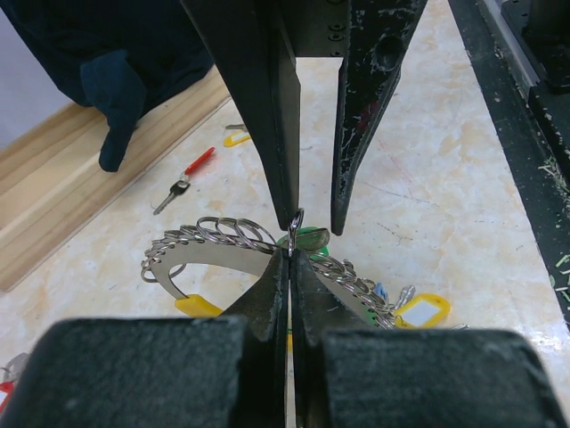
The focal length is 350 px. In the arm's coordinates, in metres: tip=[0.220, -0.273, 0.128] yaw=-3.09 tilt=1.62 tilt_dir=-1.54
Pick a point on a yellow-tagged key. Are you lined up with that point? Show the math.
Yellow-tagged key: at (426, 309)
Where the gripper would land, going straight down: (291, 259)
Gap right in the picture: about 0.051 m
Gap up in the picture: about 0.020 m, after correcting for the viewing angle (in raw pixels, the point is below the landing spot)
Picture right, in the arm's axes = (cos(yaw), sin(yaw)) = (cos(-3.09), sin(-3.09)) = (-0.999, -0.052)
Picture up, in the arm's axes = (-sin(yaw), cos(yaw)) = (0.052, -0.999)
Move = gap right * picture right + gap up * picture up = 0.051 * (-0.999, -0.052) + 0.020 * (0.052, -0.999) = (-0.050, -0.023) m
New position = tip + move = (0.220, -0.273) + (-0.050, -0.023) = (0.170, -0.296) m
Length of the move = sqrt((-0.050)^2 + (-0.023)^2) = 0.055 m
Lined up (within 0.02 m)? 0.055 >= 0.02, so no
